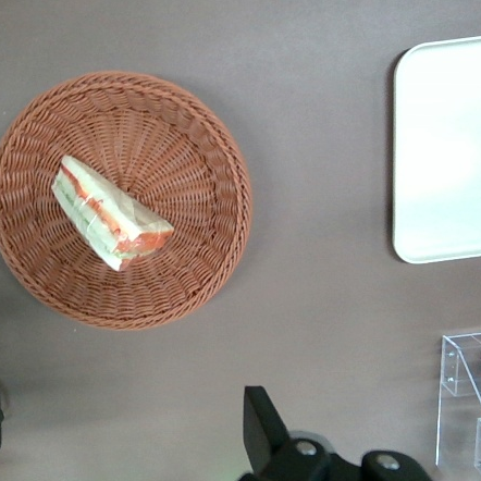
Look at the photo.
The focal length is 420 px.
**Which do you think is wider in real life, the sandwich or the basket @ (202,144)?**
the basket

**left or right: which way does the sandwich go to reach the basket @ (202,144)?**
right

